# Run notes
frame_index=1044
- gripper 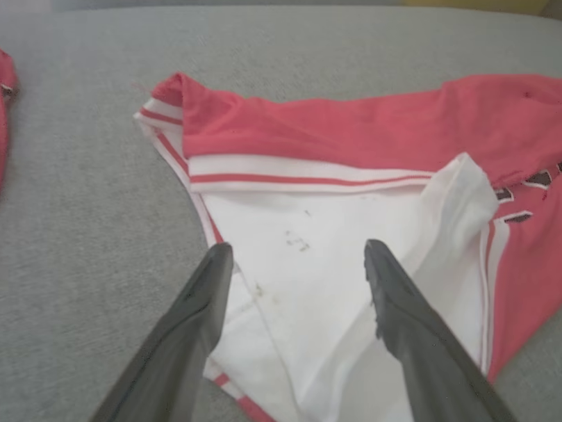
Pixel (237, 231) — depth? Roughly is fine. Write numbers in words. Sixteen centimetres.
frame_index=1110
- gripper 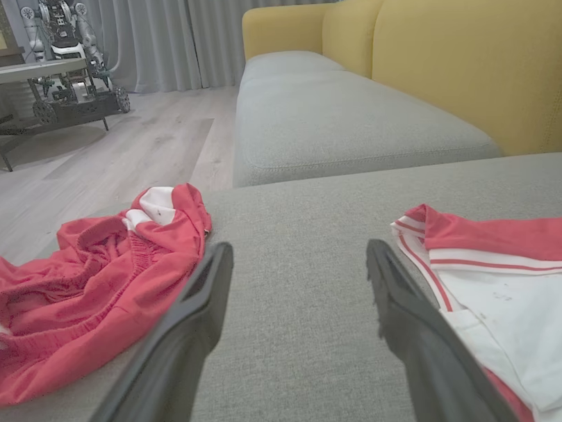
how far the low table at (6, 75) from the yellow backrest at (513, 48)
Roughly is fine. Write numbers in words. Two hundred seven centimetres.
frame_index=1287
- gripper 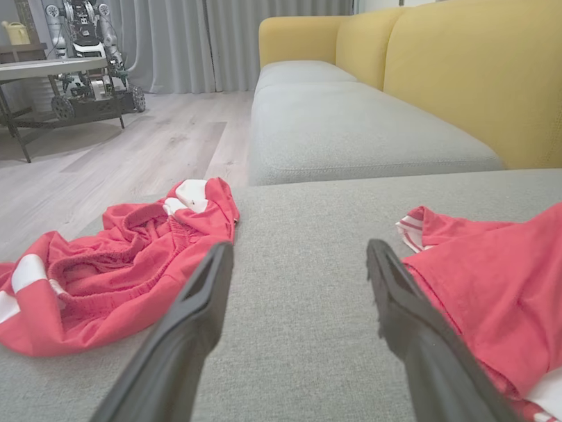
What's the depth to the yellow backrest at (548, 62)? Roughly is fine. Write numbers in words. Sixty centimetres.
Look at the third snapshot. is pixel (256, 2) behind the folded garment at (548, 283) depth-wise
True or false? True.
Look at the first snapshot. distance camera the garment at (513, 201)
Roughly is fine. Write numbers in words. Twenty centimetres.
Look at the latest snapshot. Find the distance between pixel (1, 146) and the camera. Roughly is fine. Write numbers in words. Two hundred ten centimetres.
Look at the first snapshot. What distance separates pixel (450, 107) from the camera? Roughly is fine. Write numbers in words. Twenty-three centimetres.
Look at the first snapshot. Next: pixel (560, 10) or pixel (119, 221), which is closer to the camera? Pixel (119, 221).
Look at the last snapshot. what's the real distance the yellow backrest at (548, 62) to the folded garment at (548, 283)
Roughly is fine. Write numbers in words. Fifty-eight centimetres.
